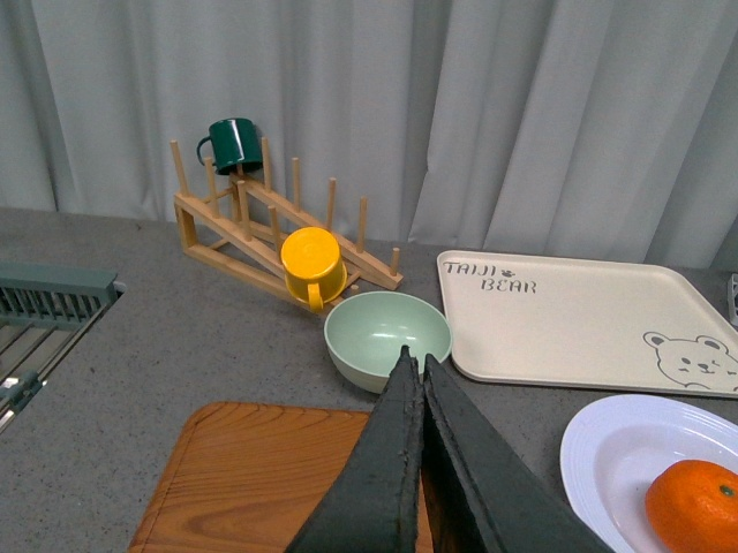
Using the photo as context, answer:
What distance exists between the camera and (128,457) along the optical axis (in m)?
0.408

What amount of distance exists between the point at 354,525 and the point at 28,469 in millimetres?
466

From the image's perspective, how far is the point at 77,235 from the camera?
0.742m

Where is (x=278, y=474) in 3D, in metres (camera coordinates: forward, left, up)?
(0.392, 0.077, -0.163)

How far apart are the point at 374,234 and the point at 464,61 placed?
0.293m

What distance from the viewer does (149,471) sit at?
399 mm

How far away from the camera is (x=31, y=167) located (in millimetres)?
759

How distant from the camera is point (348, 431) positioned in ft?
1.416

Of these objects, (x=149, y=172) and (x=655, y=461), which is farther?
(x=149, y=172)

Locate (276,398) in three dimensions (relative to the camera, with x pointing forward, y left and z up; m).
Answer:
(0.477, 0.095, -0.119)

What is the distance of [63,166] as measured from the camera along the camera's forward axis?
0.768 m

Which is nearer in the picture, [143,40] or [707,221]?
[143,40]

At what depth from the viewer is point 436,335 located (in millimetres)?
513

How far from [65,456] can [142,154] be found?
51.1 cm

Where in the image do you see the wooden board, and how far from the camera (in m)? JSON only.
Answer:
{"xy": [254, 472], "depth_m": 0.391}

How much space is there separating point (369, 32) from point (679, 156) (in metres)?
0.479

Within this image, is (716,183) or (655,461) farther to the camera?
(716,183)

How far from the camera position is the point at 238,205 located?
729 millimetres
